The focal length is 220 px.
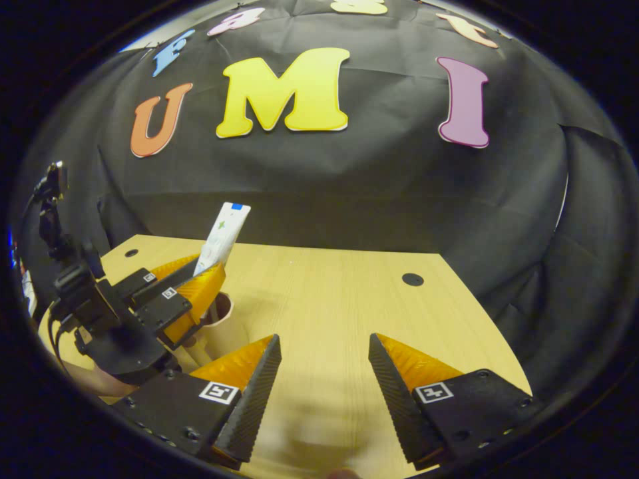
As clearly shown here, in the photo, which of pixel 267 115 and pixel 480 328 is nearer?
pixel 480 328

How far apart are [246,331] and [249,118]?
0.554 meters

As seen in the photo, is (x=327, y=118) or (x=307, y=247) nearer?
(x=327, y=118)

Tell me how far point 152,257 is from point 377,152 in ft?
2.272

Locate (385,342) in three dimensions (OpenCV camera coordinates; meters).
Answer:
(0.043, 0.077, 0.121)

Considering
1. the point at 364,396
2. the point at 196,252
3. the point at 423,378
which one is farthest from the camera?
the point at 196,252

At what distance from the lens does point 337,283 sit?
43.5cm

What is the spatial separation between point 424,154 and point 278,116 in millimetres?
370

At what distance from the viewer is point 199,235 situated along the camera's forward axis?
1.963ft

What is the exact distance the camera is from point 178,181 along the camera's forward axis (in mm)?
520

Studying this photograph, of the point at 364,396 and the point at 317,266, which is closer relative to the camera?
the point at 364,396

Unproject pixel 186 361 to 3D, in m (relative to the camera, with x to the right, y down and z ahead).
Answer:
(-0.201, 0.202, 0.219)

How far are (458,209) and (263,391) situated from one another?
58.8cm

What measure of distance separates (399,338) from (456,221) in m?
0.395

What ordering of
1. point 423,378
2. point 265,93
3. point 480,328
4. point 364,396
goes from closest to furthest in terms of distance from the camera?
point 423,378
point 364,396
point 480,328
point 265,93

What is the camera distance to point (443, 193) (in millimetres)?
463

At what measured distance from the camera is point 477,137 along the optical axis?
1.188ft

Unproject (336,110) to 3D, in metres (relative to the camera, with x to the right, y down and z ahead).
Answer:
(0.036, -0.348, 0.419)

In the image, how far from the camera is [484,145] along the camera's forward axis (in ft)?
1.207

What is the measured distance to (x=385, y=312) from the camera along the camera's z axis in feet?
1.153

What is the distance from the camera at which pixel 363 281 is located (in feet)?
1.448

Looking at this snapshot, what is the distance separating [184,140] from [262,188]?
1.067 ft

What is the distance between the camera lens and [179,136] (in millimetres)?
472
